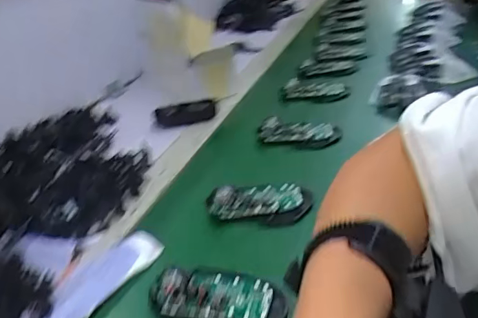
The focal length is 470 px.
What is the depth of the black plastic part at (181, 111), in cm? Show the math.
Edges: (154, 119), (217, 108)
Physical size ≈ 10.7 cm
Size in pixels = √((217 − 154)² + (119 − 108)²) = 64 px
Distance = focal length × physical size ÷ size in pixels = 470 × 10.7 ÷ 64 = 78.6 cm
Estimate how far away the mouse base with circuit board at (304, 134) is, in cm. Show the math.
Edges: (256, 129), (341, 136)
Physical size ≈ 12.1 cm
Size in pixels = √((341 − 256)² + (136 − 129)²) = 85 px
Distance = focal length × physical size ÷ size in pixels = 470 × 12.1 ÷ 85 = 66.9 cm
